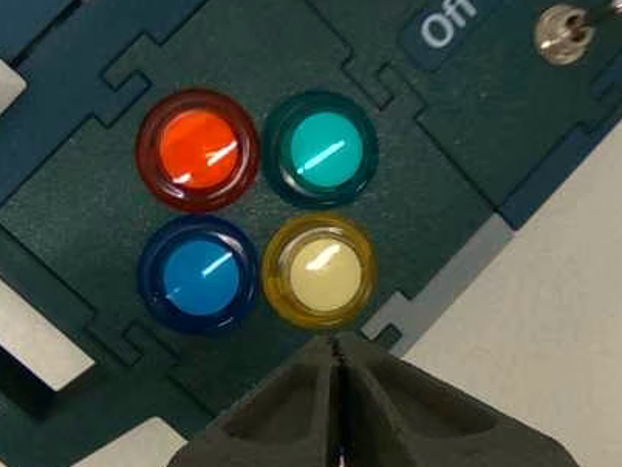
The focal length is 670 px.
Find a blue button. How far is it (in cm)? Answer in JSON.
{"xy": [197, 274], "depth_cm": 17.5}
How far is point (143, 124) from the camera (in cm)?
17.4
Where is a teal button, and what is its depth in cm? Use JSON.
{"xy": [317, 146], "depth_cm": 17.7}
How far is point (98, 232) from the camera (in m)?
0.177
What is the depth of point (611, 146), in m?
0.296
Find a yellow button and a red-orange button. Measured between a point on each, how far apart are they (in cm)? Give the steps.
Yellow button: at (321, 274), depth: about 18.1 cm
Red-orange button: at (197, 150), depth: about 17.2 cm
Difference across the image: about 4.5 cm
Depth difference = 18.1 - 17.2 = 0.9 cm
Total distance = sqrt(difference across the image^2 + depth difference^2) = sqrt(4.5^2 + 0.9^2) = 4.6 cm
